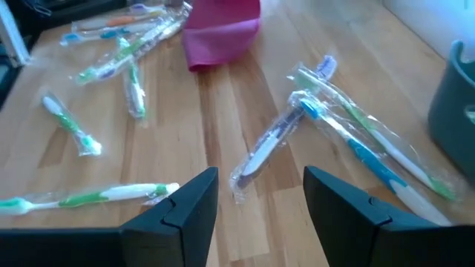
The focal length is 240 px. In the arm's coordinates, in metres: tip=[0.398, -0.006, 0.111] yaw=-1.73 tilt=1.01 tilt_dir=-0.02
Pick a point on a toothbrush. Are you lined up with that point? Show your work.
Toothbrush: at (15, 206)
Where the gripper would land, going straight down: (285, 235)
Error right in the image ≈ -0.274 m
Error up in the image ≈ 0.037 m
Image right, in the arm's axes = (cos(yaw), sin(yaw)) = (cos(-1.73), sin(-1.73)) = (-0.159, -0.987)
Image up, in the arm's axes = (-sin(yaw), cos(yaw)) = (0.987, -0.159)
Move = error right × image right + error up × image up = -0.274 × (-0.159, -0.987) + 0.037 × (0.987, -0.159) = (0.080, 0.265) m
New position = tip + move = (0.398, -0.006) + (0.080, 0.265) = (0.478, 0.259) m
Distance to move = √(0.080² + 0.265²) = 0.277 m
Lined up (within 0.02 m)? 0.277 ≥ 0.02, so no
